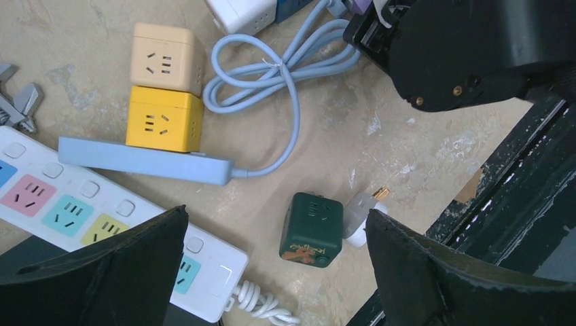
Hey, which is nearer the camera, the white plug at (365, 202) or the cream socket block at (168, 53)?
the cream socket block
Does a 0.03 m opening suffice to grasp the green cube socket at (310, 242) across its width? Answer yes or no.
no
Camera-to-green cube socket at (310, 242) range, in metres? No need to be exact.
0.28 m
